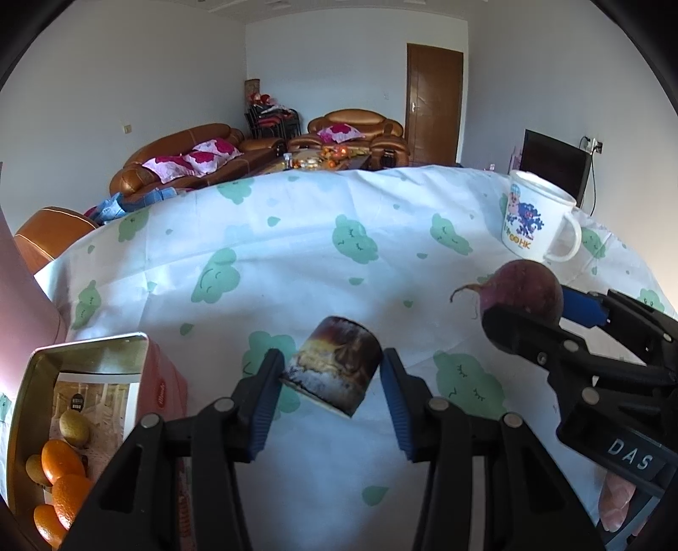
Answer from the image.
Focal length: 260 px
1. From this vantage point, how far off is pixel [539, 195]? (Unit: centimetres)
20.7 cm
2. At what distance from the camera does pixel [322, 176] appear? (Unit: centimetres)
28.6 cm
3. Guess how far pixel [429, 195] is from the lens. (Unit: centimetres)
30.0 cm
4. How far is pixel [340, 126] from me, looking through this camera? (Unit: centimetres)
291.9 cm
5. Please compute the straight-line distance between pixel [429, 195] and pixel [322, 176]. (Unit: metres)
0.137 m
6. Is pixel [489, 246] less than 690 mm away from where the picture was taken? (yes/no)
yes
